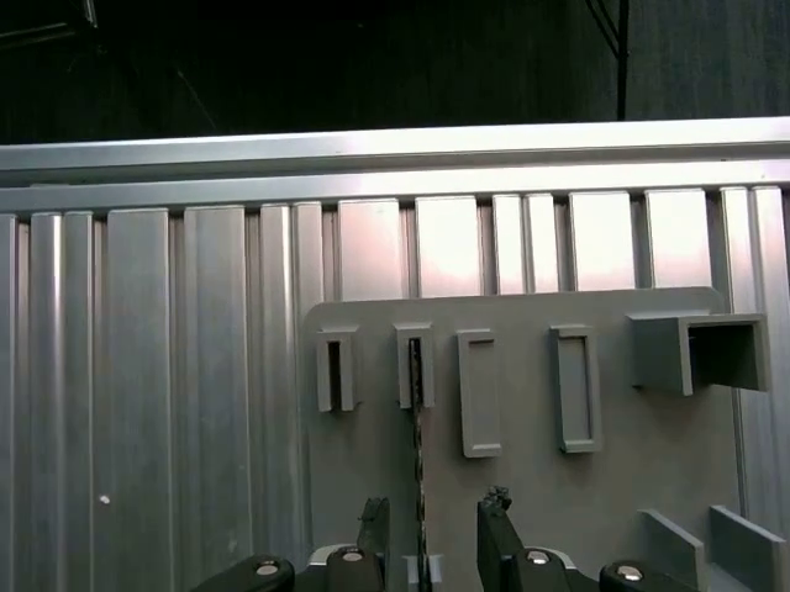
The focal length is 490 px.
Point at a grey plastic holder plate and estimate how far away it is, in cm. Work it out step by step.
Location: (659, 449)
Edge pixels: (308, 450), (734, 432)
Size in the image = √((734 - 308)² + (450 - 432)²) = 426 px
True size ≈ 21.1 cm
Distance = focal length × true size / size in the image = 490 × 21.1 / 426 = 24.3 cm
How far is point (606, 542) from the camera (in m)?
0.237
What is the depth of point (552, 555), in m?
0.114
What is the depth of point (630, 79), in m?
1.105
